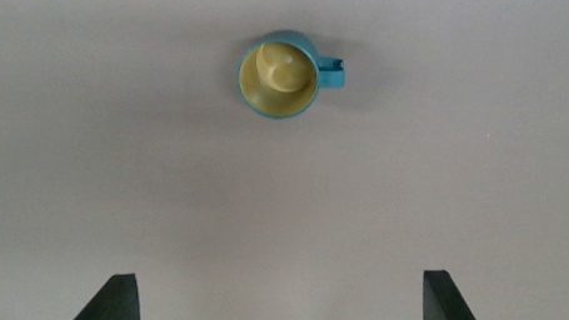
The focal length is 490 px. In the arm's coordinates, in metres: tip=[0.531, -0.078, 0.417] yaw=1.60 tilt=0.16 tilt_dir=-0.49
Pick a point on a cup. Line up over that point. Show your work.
Cup: at (283, 71)
Where the gripper would land: (325, 79)
Gap right in the picture ~ -0.051 m
Gap up in the picture ~ -0.006 m
Picture right, in the arm's axes = (cos(yaw), sin(yaw)) = (cos(1.60), sin(1.60)) = (-0.029, 1.000)
Picture up, in the arm's axes = (-sin(yaw), cos(yaw)) = (-1.000, -0.029)
Move = gap right * picture right + gap up * picture up = -0.051 * (-0.029, 1.000) + (-0.006) * (-1.000, -0.029) = (0.007, -0.051) m
Goal = tip + move = (0.531, -0.078) + (0.007, -0.051) = (0.538, -0.129) m
Length of the move = sqrt(0.007**2 + (-0.051)**2) = 0.051 m
Lined up before moving (within 0.02 m)? 0.051 >= 0.02, so no
